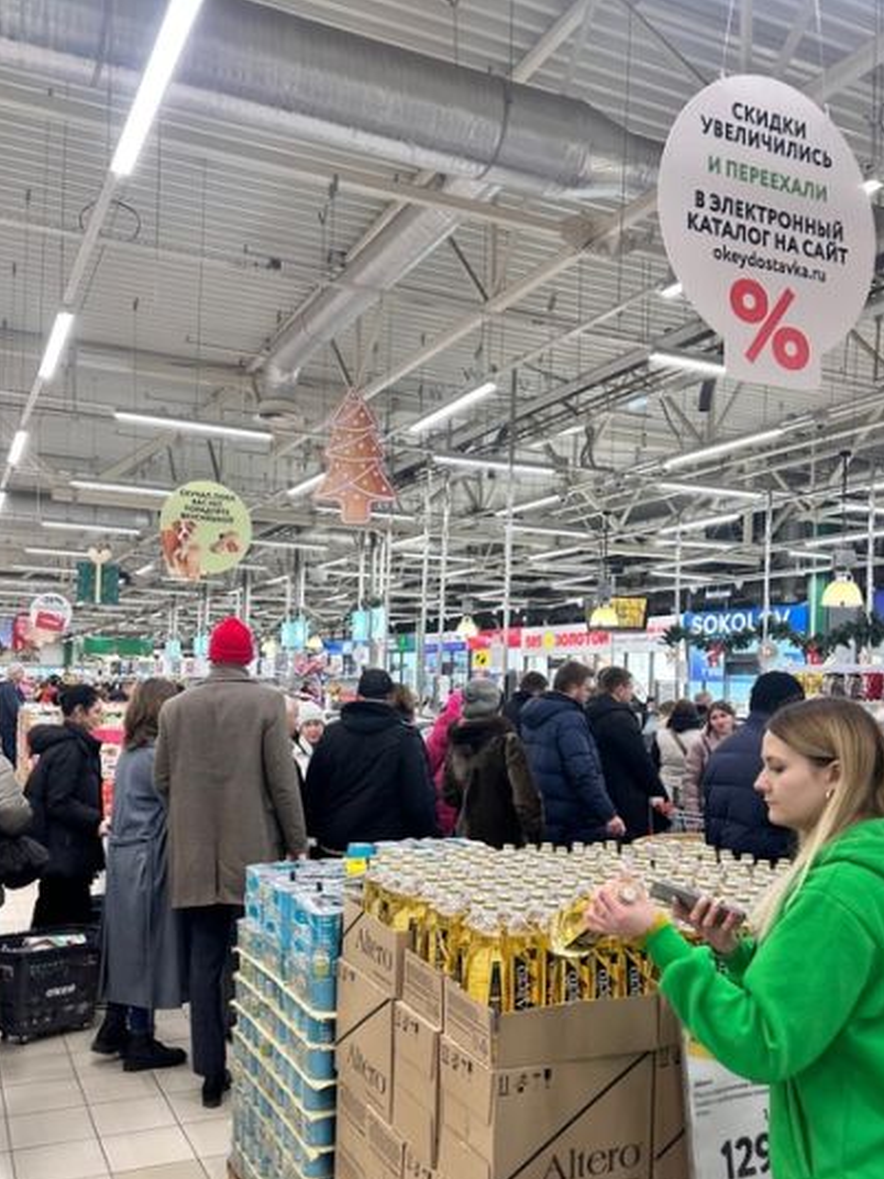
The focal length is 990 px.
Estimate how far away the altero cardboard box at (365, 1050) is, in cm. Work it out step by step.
Edges: (341, 962), (387, 1119)
Real size ≈ 39.4 cm
Size in pixels = √((387 - 341)² + (1119 - 962)²) = 164 px
Distance from the camera = focal length × real size / size in pixels = 990 × 39.4 / 164 = 237.8 cm
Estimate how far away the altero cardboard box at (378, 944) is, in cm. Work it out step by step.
Edges: (346, 901), (398, 998)
Real size ≈ 26.2 cm
Size in pixels = √((398 - 346)² + (998 - 901)²) = 110 px
Distance from the camera = focal length × real size / size in pixels = 990 × 26.2 / 110 = 235.8 cm
